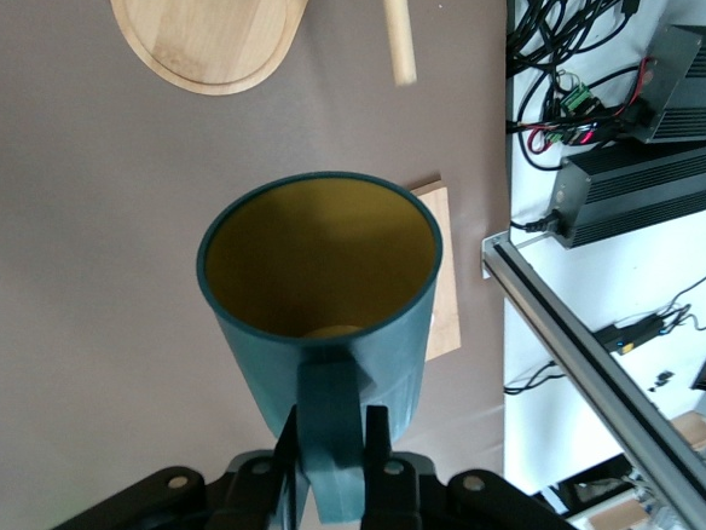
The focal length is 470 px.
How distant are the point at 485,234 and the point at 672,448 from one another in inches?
12.67

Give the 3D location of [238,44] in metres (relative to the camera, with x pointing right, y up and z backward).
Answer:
(-0.093, 0.180, -0.386)

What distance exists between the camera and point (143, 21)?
1.171 feet

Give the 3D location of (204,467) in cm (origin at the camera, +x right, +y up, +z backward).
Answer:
(-24.8, -34.0, -78.5)

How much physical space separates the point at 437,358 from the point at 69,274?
21.65 inches

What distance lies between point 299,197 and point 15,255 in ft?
1.310

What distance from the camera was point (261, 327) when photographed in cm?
20.3

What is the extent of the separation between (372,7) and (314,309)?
308mm

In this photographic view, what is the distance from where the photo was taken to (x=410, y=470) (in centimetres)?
11.6

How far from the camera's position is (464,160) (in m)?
0.546

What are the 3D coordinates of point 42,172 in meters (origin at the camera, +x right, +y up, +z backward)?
(-0.269, 0.080, -0.413)

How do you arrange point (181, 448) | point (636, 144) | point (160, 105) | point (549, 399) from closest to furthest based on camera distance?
point (160, 105) < point (636, 144) < point (181, 448) < point (549, 399)

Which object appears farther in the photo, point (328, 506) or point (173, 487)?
point (328, 506)

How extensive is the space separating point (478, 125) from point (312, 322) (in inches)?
14.74

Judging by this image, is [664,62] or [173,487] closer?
[173,487]

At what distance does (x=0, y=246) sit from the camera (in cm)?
44.2

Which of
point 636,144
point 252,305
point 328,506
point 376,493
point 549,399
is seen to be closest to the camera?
point 376,493

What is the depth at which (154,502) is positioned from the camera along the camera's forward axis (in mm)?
103

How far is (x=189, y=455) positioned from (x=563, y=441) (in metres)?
1.011

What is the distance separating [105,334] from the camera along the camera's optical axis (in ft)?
1.788

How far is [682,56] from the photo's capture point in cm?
50.1

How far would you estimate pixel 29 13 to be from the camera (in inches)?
13.51

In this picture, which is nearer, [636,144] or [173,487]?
[173,487]
